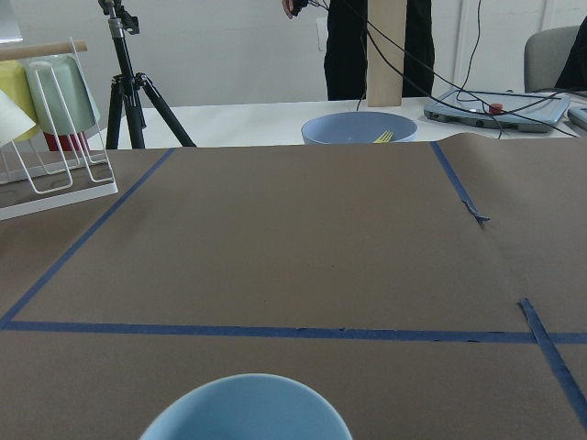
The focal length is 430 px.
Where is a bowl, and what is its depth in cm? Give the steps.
Location: (351, 127)
Opposite edges: (302, 129), (415, 125)
Size in pixels = sqrt((415 - 302)^2 + (129 - 125)^2) = 113 px
Physical size ≈ 19.5 cm
Distance = focal length * physical size / size in pixels = 430 * 19.5 / 113 = 74.2 cm
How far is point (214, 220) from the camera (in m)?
0.461
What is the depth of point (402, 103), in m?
1.188
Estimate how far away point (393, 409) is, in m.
0.249
